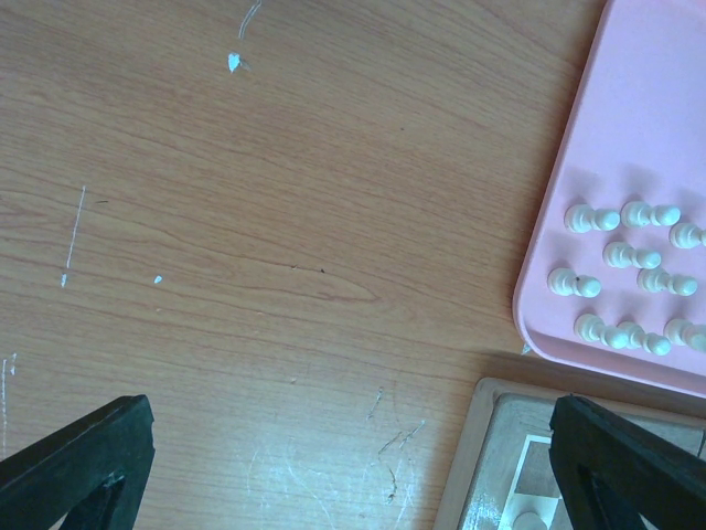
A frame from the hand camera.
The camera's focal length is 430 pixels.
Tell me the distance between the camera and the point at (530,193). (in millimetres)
239
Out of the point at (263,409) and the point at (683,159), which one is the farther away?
point at (683,159)
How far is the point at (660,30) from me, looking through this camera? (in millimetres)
240
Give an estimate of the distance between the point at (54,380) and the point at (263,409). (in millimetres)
98
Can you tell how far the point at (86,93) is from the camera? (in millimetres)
186
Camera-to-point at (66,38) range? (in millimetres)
182
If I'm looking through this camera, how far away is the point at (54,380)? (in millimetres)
198
